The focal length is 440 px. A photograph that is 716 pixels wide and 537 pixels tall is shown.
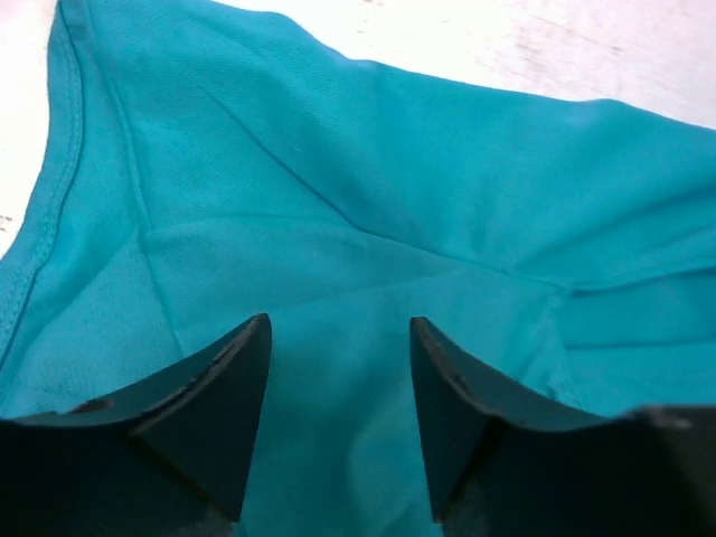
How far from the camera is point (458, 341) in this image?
189mm

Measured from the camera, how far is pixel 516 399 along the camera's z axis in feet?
0.257

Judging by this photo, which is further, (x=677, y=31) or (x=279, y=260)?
(x=677, y=31)

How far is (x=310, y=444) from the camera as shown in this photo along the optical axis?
0.566 ft

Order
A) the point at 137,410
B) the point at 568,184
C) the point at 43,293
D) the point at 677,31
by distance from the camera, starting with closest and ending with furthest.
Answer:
the point at 137,410 → the point at 43,293 → the point at 568,184 → the point at 677,31

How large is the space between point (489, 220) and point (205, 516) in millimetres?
162

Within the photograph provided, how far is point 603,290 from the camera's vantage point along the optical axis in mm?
210

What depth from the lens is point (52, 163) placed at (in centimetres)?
16.7

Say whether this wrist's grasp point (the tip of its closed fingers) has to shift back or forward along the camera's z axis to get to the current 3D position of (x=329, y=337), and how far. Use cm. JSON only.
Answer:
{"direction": "forward", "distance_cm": 3.0}

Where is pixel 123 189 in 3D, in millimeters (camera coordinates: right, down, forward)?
(-91, -33, 171)

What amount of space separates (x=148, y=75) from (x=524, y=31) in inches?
7.18

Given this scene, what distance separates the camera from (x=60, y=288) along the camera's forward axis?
6.36 inches

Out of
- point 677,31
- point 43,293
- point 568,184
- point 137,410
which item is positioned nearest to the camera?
point 137,410

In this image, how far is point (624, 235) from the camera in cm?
21.5

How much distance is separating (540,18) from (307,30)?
0.125m

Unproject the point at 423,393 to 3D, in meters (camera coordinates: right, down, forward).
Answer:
(0.018, 0.032, 0.119)

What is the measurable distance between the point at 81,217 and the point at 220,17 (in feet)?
0.326

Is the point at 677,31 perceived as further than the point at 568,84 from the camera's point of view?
Yes

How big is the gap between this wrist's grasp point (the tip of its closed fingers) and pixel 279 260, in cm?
4.5

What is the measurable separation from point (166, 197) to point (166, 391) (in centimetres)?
11.0

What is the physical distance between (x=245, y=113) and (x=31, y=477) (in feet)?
0.528

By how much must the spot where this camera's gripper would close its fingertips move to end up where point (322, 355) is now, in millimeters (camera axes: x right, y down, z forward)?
(-8, 16, 28)

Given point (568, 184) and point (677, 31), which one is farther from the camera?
point (677, 31)

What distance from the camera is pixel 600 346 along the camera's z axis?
0.684ft

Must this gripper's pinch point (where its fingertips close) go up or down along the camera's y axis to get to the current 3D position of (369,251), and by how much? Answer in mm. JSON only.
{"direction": "up", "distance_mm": 27}

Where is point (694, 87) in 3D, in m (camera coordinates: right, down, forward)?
(0.191, -0.105, 0.246)

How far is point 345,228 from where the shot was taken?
0.608 ft
